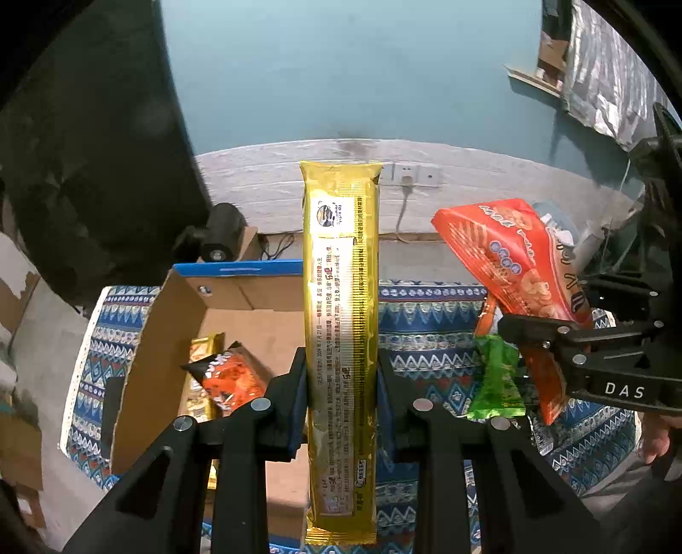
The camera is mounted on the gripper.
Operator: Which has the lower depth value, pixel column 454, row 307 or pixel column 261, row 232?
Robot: pixel column 454, row 307
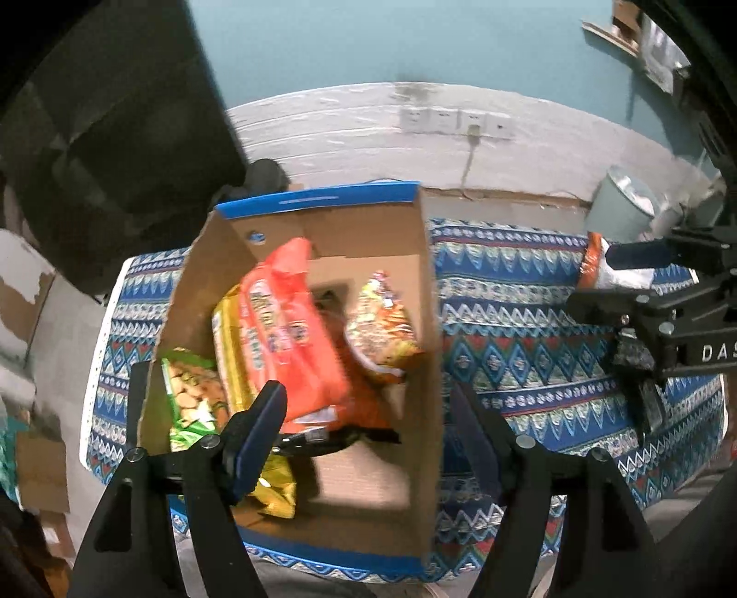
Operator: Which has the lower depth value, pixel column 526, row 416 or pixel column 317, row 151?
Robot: pixel column 526, row 416
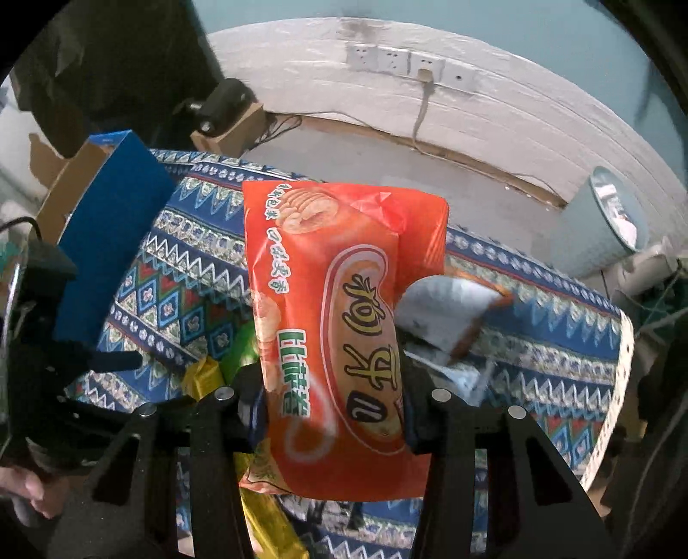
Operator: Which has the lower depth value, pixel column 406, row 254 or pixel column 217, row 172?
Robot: pixel column 406, row 254
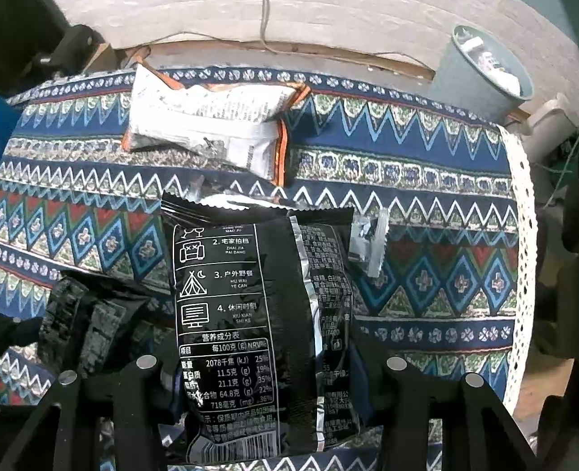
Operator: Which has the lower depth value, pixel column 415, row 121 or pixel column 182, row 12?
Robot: pixel column 415, row 121
